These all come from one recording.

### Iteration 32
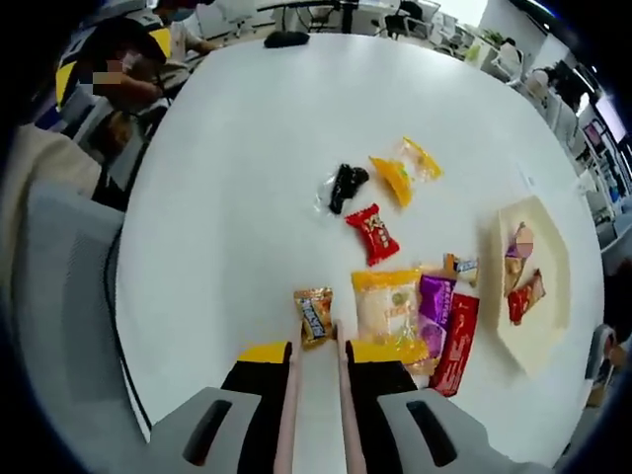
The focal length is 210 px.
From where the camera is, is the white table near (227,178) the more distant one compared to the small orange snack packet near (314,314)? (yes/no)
yes

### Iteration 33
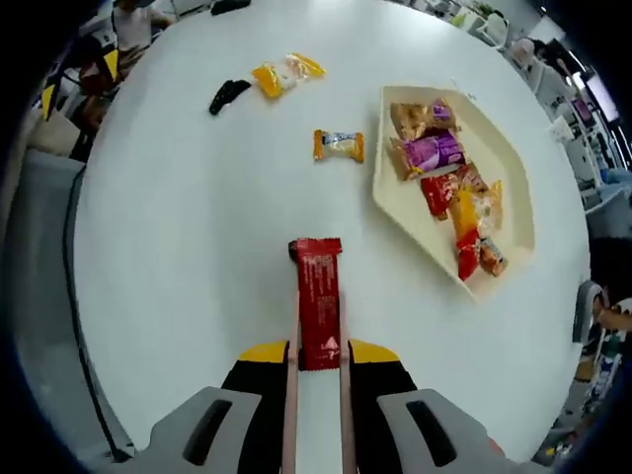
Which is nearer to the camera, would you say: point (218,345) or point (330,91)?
point (218,345)
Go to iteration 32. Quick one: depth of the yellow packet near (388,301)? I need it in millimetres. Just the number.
135
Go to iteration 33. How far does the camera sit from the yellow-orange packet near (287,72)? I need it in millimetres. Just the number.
153
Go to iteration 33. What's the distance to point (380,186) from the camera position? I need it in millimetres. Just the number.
149
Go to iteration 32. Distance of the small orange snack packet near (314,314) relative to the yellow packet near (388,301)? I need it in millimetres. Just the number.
52
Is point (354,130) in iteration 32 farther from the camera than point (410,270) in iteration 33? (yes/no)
yes
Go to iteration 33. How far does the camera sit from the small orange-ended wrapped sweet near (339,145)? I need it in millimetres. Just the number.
153
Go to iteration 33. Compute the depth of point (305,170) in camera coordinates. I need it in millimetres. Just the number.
155
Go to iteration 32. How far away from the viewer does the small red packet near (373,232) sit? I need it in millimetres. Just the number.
154
